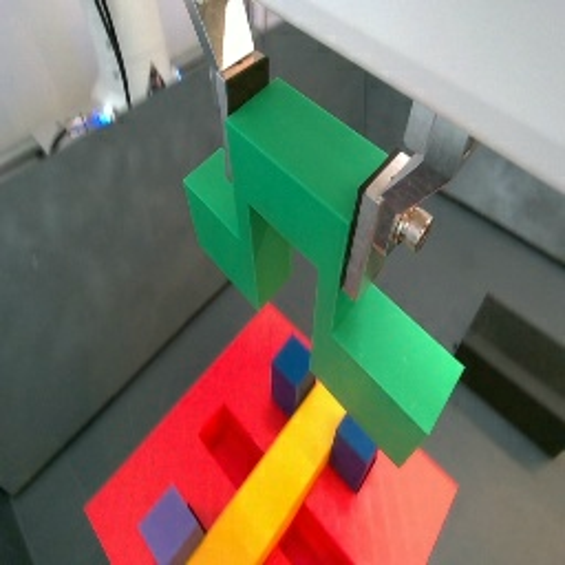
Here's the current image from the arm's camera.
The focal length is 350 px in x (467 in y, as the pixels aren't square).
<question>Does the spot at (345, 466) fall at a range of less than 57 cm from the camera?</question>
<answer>yes</answer>
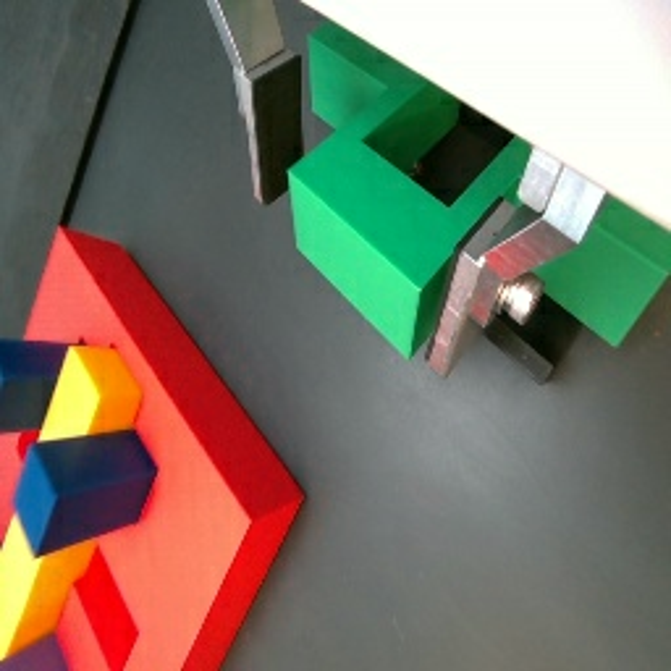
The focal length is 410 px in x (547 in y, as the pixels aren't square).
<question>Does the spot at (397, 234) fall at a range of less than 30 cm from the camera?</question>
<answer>yes</answer>
